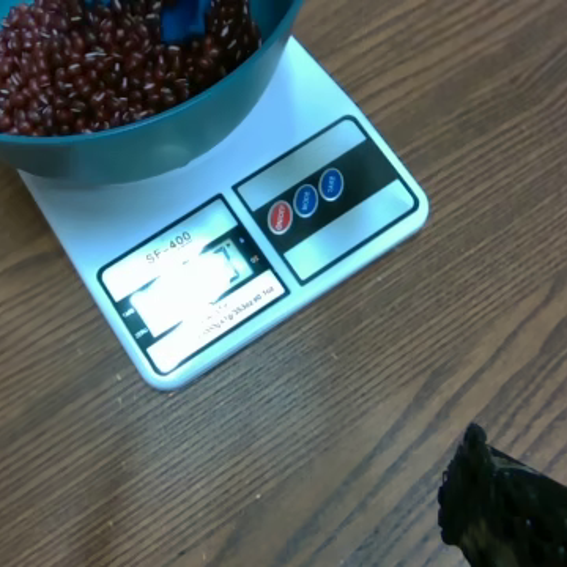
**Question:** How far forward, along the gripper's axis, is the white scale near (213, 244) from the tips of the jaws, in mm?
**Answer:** 144 millimetres

